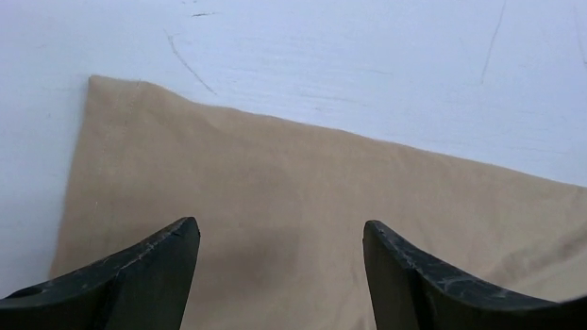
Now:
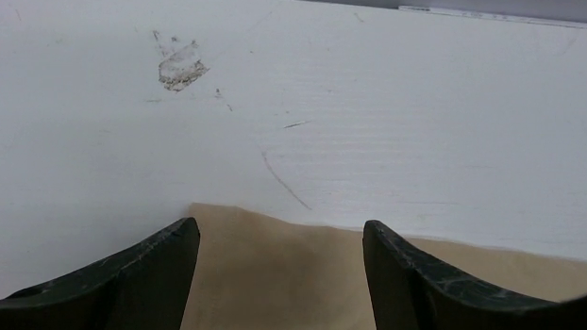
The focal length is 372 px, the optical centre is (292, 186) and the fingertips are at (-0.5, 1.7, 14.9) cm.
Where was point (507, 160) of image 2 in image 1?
[399, 68]
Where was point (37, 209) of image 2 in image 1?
out of view
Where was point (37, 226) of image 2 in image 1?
out of view
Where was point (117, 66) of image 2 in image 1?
out of view
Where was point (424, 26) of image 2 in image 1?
out of view
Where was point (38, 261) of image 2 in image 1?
out of view
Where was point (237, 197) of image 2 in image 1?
[141, 75]
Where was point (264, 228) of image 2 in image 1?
[168, 105]
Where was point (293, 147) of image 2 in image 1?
[199, 35]
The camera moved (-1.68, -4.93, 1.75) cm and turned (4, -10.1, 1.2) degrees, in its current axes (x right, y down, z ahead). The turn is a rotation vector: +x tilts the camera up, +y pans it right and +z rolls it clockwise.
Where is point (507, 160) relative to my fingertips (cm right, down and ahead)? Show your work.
In image 1: (399, 68)
Lens distortion: small
Without the rotation = (399, 68) rotated by (-4, 10.1, -1.2) degrees = (469, 86)
Parallax in y = 86 - 160 = -74 px
Pixels from centre = 86 - 186 = -100 px
Depth = (focal length · move down - pixels from centre · move ahead) / parallax = (372 · (-4.93) - (-100) · 1.75) / (-74) = (-1833.96 - (-175)) / (-74) = -1658.96 / (-74) = 22.4 cm
Right of the camera ≈ 13.1 cm
Down from the camera ≈ -1.6 cm
From the fingertips = (right, down, depth) - fingertips = (13.1, -1.6, 22.4) - (-0.5, 1.7, 14.9) = (13.6, -3.3, 7.5) cm
If I closed now, would that point be between the fingertips? no
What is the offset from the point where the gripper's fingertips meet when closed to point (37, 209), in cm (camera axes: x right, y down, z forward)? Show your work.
In image 1: out of view, so can't triangulate
Depth ≈ 18.0 cm
Right of the camera ≈ -12.5 cm
Down from the camera ≈ 1.1 cm
From the fingertips = (right, down, depth) - fingertips = (-12.5, 1.1, 18.0) - (-0.5, 1.7, 14.9) = (-12.0, -0.6, 3.1) cm
If I closed now, would that point be between the fingertips? no
